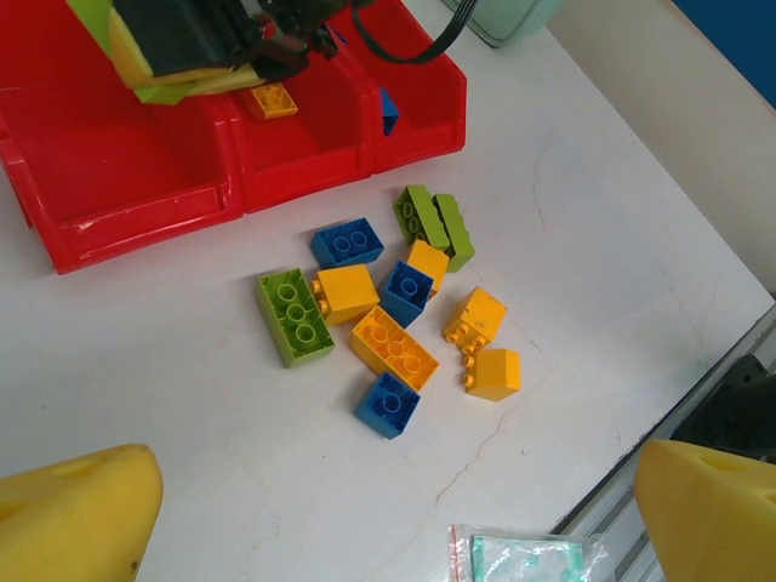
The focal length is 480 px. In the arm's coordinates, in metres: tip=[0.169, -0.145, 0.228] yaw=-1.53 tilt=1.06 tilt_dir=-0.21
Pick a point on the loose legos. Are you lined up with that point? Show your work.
Loose legos: pixel (388, 315)
Spot straight below the gripper: (240, 543)
Error right in the image ≈ 0.081 m
Error up in the image ≈ 0.150 m
Image right, in the arm's axes = (cos(yaw), sin(yaw)) = (cos(-1.53), sin(-1.53)) = (0.041, -0.999)
Image up, in the arm's axes = (-sin(yaw), cos(yaw)) = (0.999, 0.041)
Move = error right × image right + error up × image up = 0.081 × (0.041, -0.999) + 0.150 × (0.999, 0.041) = (0.153, -0.075) m
New position = tip + move = (0.169, -0.145) + (0.153, -0.075) = (0.322, -0.220) m
Length of the move = √(0.153² + (-0.075)²) = 0.170 m
Lined up (within 0.02 m)? 0.170 ≥ 0.02, so no
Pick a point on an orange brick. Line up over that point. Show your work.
Orange brick: pixel (273, 100)
Spot straight below the gripper: (240, 543)
Error right in the image ≈ -0.028 m, ignoring height (the point only appears right of the landing spot because of the viewpoint)
Error up in the image ≈ 0.336 m
Image right, in the arm's axes = (cos(yaw), sin(yaw)) = (cos(-1.53), sin(-1.53)) = (0.041, -0.999)
Image up, in the arm's axes = (-sin(yaw), cos(yaw)) = (0.999, 0.041)
Move = error right × image right + error up × image up = -0.028 × (0.041, -0.999) + 0.336 × (0.999, 0.041) = (0.335, 0.042) m
New position = tip + move = (0.169, -0.145) + (0.335, 0.042) = (0.504, -0.103) m
Length of the move = √(0.335² + 0.042²) = 0.338 m
Lined up before the move (within 0.02 m)? 0.338 ≥ 0.02, so no
